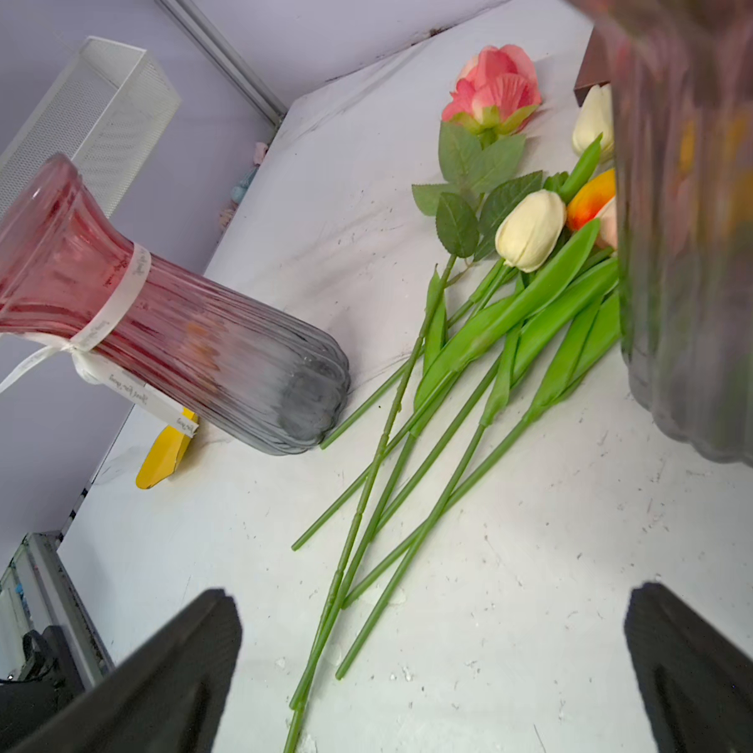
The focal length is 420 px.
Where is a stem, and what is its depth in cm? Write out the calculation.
Pixel: (465, 459)
Edge pixels: (339, 678), (485, 426)
Size in the image = sqrt((485 - 339)^2 + (678 - 426)^2) = 291 px
Real size ≈ 16.6 cm
Depth = focal length * real size / size in the image = 420 * 16.6 / 291 = 24.0 cm
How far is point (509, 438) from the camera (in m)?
0.251
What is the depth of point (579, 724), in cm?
18.5
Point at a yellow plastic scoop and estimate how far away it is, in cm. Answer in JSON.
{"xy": [165, 456], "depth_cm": 45.0}
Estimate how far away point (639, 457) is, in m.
0.214
